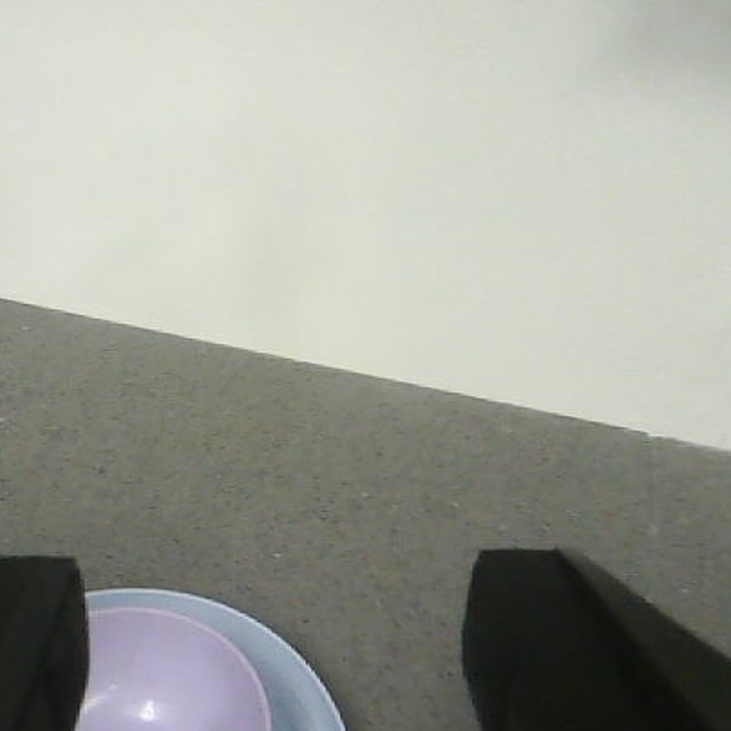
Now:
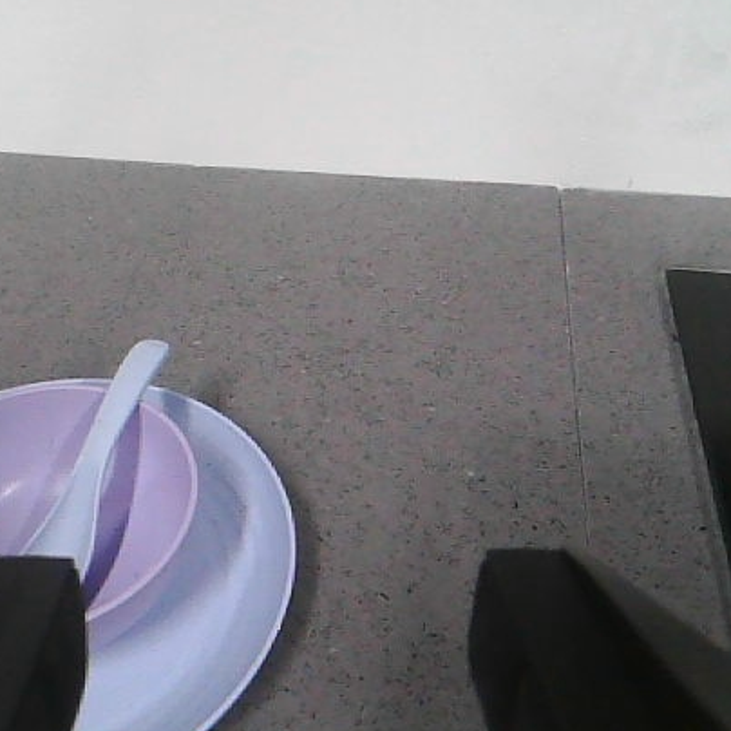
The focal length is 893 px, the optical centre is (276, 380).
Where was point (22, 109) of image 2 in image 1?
[141, 290]
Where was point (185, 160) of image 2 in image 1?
[285, 354]
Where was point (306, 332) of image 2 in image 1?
[385, 559]
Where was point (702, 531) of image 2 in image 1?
out of view
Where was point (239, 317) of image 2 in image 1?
[321, 533]
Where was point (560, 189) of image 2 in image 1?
[650, 436]
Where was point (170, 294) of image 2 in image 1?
[257, 497]
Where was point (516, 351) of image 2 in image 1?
hidden
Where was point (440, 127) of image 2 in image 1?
[536, 362]
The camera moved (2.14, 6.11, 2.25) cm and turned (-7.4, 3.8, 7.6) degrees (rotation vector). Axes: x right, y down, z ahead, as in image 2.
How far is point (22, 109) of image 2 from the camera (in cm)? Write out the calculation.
In image 1: (141, 290)
Lens distortion: small
With the camera's turn undone = (141, 290) rotated by (7.4, -3.8, -7.6) degrees = (57, 193)
Disparity in y = 193 - 109 = 84 px
Pixels from centre = 193 - 380 = -187 px
Depth = (focal length * move down - pixels from centre * move ahead) / disparity = (893 * 6.11 - (-187) * 2.25) / 84 = (5456.23 - (-420.75)) / 84 = 5876.98 / 84 = 70.0 cm
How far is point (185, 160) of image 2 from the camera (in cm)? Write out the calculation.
In image 1: (285, 354)
Lens distortion: small
With the camera's turn undone = (285, 354) rotated by (7.4, -3.8, -7.6) degrees = (214, 241)
Disparity in y = 241 - 160 = 81 px
Pixels from centre = 241 - 380 = -139 px
Depth = (focal length * move down - pixels from centre * move ahead) / disparity = (893 * 6.11 - (-139) * 2.25) / 81 = (5456.23 - (-312.75)) / 81 = 5768.98 / 81 = 71.2 cm
